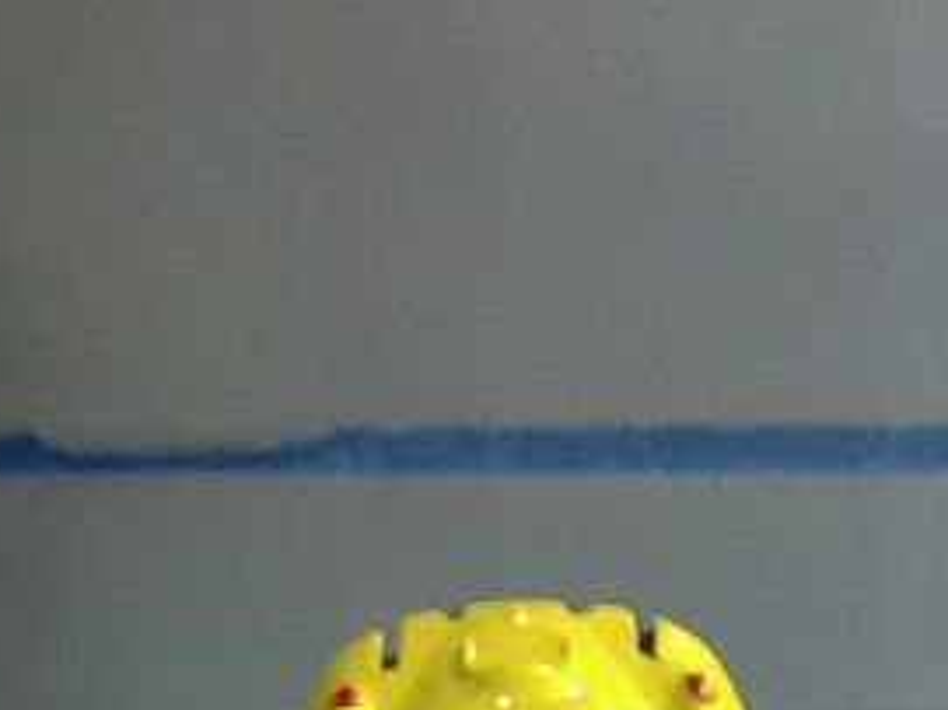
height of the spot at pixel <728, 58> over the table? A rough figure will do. 0 inches.
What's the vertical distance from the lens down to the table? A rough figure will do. 13 inches.
